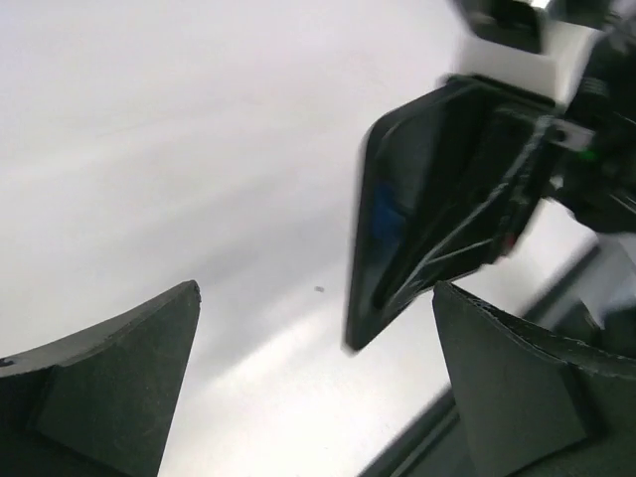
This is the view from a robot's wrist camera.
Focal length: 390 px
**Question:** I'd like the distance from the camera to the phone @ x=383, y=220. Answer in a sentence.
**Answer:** The phone @ x=383, y=220 sits 173 millimetres from the camera.

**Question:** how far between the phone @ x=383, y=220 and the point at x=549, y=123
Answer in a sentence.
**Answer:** The distance separating the phone @ x=383, y=220 and the point at x=549, y=123 is roughly 92 millimetres.

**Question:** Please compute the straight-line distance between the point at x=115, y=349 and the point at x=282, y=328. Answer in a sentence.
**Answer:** The vector from the point at x=115, y=349 to the point at x=282, y=328 has a length of 341 millimetres.

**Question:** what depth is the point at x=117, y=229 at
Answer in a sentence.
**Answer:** The point at x=117, y=229 sits 382 millimetres from the camera.

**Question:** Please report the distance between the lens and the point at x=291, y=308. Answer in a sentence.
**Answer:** From where the picture was taken, the point at x=291, y=308 is about 433 millimetres away.

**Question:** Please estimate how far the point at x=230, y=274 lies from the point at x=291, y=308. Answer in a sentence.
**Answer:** The Euclidean distance from the point at x=230, y=274 to the point at x=291, y=308 measures 77 millimetres.

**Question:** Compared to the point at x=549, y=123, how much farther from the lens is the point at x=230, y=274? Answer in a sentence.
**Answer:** Taking the point at x=549, y=123 as the reference, the point at x=230, y=274 is farther away by 235 millimetres.

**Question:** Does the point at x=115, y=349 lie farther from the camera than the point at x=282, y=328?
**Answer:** no

